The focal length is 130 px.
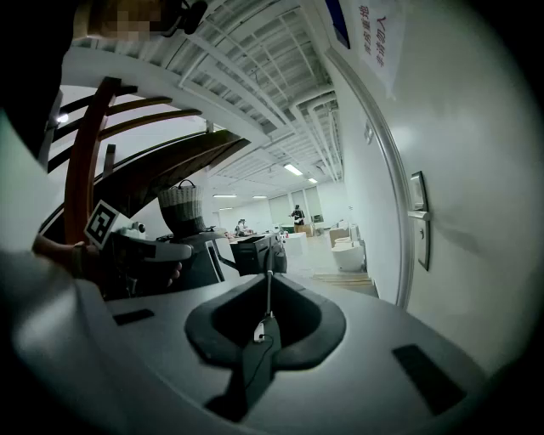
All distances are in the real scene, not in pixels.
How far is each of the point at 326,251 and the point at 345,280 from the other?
179.1 cm

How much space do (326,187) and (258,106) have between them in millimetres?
4562

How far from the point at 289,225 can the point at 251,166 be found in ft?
8.777

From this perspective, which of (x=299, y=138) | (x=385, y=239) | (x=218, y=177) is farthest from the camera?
(x=218, y=177)

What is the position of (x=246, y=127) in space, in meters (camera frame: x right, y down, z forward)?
(-0.361, -1.213, 1.559)

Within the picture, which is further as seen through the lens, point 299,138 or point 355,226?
point 355,226

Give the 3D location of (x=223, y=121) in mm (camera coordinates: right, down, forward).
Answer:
(-604, -1164, 1351)

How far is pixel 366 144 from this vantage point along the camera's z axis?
72.6 cm

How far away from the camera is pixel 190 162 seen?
1741 millimetres

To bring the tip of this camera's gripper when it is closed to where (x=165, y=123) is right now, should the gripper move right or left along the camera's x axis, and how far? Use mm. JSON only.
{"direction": "left", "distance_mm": 1619}

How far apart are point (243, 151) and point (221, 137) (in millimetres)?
781

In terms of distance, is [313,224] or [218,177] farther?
[313,224]

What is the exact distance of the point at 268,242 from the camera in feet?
5.377

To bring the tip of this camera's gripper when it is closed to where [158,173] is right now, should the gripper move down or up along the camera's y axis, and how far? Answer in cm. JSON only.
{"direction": "up", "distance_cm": 41.6}

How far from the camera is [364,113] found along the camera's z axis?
53.1 cm

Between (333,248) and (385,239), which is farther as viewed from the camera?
(333,248)

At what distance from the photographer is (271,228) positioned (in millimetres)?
4979

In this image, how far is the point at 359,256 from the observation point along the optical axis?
2.092 m

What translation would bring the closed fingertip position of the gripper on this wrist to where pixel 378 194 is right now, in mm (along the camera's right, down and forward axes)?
(800, -206, 685)

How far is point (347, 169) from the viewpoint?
2.574 m

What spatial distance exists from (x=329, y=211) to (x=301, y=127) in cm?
397.9

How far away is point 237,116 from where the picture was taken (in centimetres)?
133.7

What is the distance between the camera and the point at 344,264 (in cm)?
225.3

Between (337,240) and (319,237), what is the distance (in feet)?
6.439

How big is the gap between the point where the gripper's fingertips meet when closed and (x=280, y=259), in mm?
1797

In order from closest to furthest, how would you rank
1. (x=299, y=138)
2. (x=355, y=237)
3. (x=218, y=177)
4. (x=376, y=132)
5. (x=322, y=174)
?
(x=376, y=132) → (x=299, y=138) → (x=355, y=237) → (x=218, y=177) → (x=322, y=174)

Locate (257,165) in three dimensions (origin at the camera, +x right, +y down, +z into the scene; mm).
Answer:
(-393, -1291, 3219)
